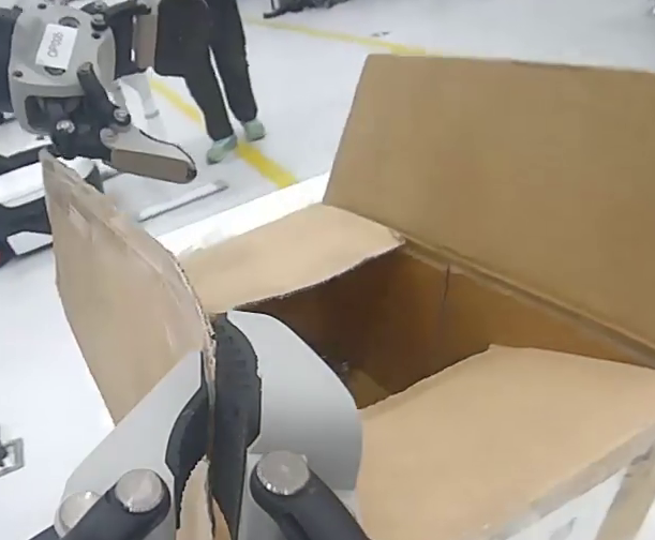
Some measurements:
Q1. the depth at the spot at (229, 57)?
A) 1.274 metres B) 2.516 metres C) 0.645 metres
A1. B

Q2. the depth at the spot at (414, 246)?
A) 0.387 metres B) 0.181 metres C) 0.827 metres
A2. A

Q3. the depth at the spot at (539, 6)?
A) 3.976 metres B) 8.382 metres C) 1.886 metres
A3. A

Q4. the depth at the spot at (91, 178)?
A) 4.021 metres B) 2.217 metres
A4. B

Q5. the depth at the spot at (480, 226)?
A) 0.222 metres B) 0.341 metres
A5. B

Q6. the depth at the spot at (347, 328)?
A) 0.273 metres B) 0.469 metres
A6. B

